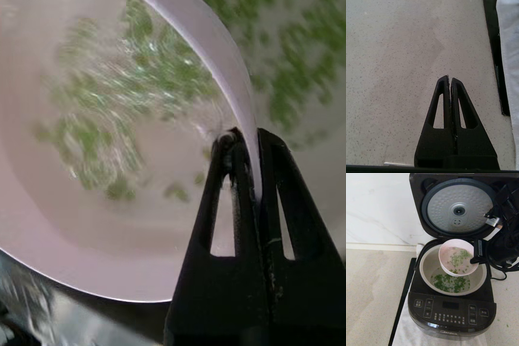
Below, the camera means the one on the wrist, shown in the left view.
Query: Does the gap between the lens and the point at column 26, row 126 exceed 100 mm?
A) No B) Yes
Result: B
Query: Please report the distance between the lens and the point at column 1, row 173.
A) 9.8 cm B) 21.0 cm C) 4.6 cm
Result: B
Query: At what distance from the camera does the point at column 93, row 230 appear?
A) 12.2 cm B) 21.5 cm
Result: B
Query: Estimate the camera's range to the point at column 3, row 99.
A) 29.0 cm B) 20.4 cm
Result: B
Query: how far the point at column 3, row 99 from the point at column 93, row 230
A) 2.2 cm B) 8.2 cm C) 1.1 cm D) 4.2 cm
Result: B
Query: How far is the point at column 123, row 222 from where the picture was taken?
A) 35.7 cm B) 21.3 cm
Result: B
